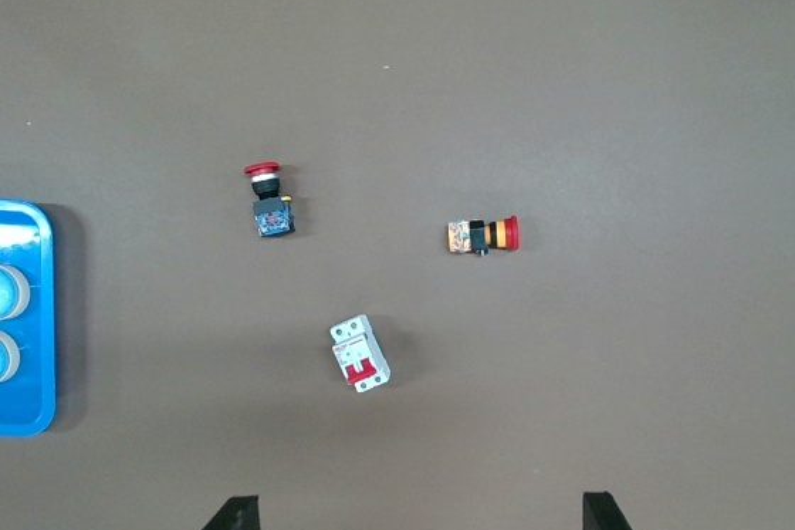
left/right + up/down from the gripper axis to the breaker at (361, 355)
8.6 cm to the left / 4.3 cm down
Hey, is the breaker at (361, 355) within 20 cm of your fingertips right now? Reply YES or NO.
NO
